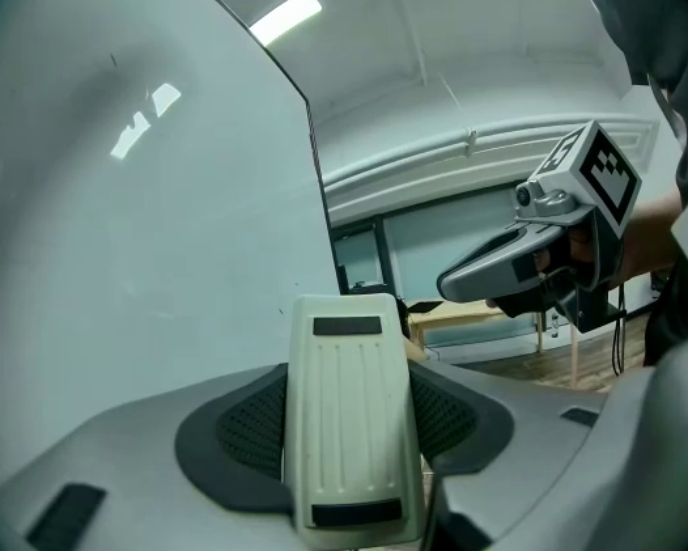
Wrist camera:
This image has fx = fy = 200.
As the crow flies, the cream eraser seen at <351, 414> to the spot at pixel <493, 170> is 2391 millimeters.
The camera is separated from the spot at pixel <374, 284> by 2519 millimeters.
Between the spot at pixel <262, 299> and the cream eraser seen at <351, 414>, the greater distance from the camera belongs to the spot at pixel <262, 299>.
